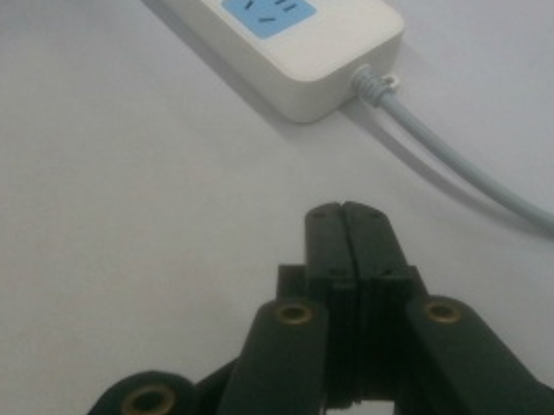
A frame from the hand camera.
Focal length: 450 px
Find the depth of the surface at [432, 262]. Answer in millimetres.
182 millimetres
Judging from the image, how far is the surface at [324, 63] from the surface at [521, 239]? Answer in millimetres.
114 millimetres
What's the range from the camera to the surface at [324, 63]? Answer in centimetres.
19.6 centimetres
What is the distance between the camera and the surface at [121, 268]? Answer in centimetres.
18.0 centimetres
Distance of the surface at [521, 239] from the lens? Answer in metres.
0.186 metres
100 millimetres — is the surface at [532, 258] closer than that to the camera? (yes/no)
no
